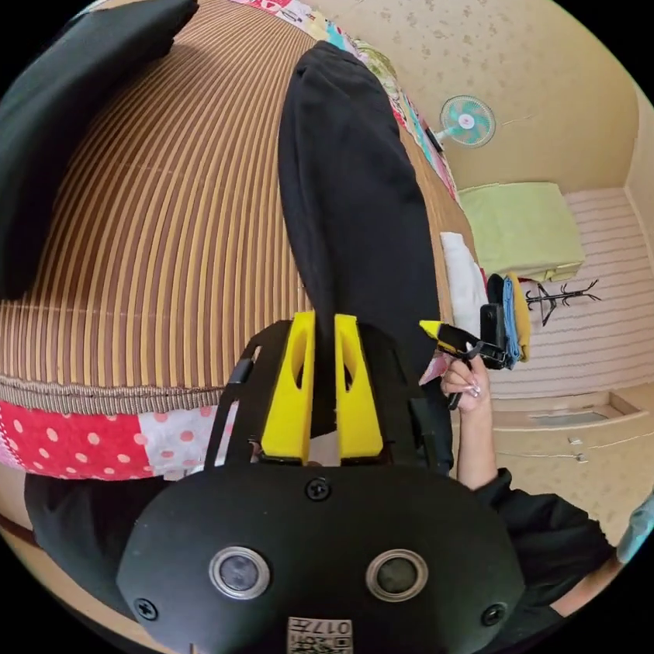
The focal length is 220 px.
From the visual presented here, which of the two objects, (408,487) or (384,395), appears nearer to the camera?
(408,487)

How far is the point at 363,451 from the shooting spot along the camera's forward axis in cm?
6.3

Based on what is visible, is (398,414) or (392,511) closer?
(392,511)

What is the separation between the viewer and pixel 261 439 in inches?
2.53

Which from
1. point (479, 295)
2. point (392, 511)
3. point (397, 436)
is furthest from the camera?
point (479, 295)

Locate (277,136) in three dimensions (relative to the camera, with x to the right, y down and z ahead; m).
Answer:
(-0.066, -0.246, 0.215)

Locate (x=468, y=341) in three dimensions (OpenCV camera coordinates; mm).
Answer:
(216, 24, 295)

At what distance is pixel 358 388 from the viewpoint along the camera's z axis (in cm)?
8.2

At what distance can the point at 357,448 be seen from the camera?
64mm

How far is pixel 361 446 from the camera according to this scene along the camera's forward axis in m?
0.064

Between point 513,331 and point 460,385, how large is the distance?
0.628 m

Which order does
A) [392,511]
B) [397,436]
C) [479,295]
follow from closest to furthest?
[392,511] → [397,436] → [479,295]

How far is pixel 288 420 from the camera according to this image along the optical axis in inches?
2.76

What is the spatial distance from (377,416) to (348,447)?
0.015 metres

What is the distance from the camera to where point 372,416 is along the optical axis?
7.2cm

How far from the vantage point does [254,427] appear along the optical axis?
0.219ft

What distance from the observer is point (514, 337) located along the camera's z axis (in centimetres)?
66.9

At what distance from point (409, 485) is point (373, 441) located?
2.0 cm

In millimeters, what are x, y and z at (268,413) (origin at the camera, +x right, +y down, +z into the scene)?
(-20, 30, 72)

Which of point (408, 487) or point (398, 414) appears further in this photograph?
point (398, 414)
